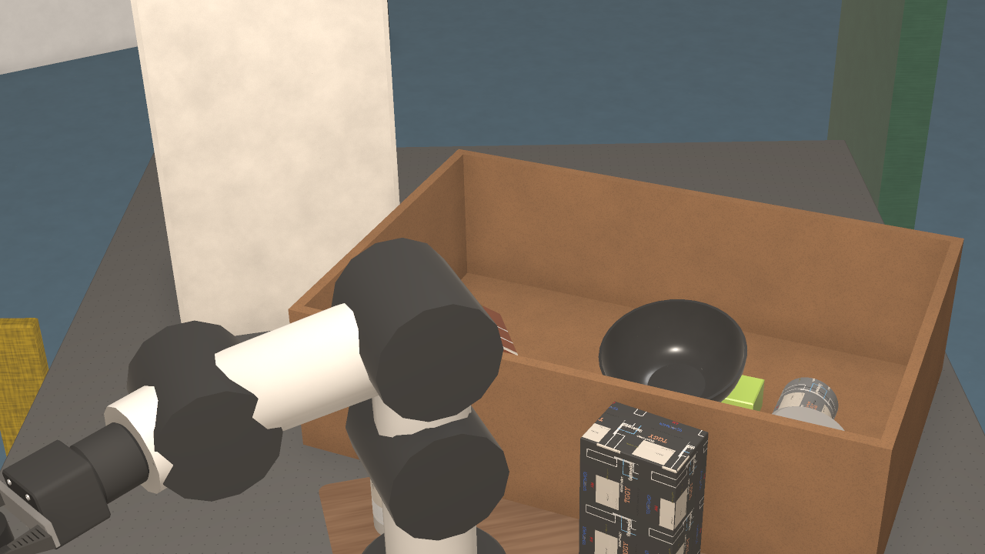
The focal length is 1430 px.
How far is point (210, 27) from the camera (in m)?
1.523
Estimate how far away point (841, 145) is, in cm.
212.9
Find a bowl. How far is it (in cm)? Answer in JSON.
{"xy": [676, 348], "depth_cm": 157.1}
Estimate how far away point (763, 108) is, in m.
4.150
